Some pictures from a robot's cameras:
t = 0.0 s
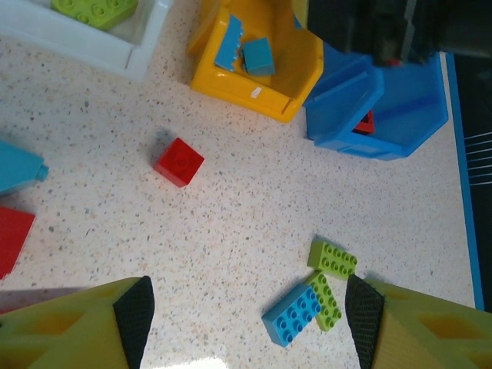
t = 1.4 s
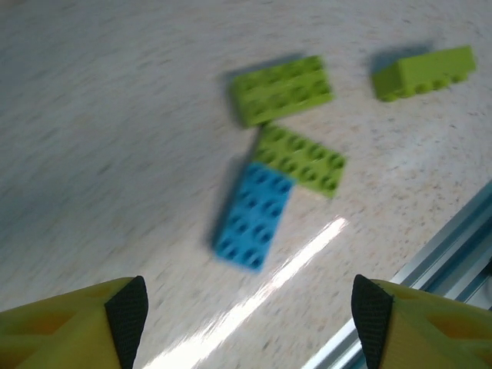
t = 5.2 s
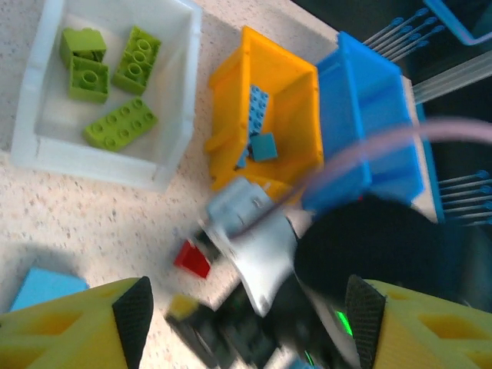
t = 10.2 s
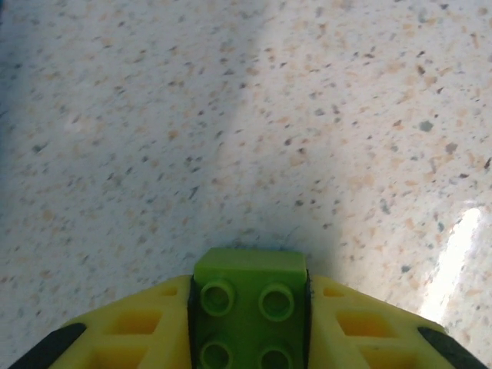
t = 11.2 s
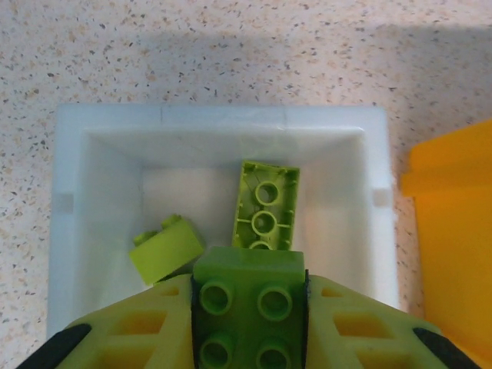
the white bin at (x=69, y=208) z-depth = 4.0 inches
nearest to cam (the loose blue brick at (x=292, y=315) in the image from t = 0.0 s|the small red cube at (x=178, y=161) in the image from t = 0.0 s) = the small red cube
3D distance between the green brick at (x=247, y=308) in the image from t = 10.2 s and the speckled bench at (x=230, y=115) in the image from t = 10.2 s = 2.5 inches
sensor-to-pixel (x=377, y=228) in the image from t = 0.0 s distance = 17.5 inches
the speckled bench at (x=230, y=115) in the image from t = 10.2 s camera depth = 4.2 inches
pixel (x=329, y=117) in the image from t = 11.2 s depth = 4.3 inches
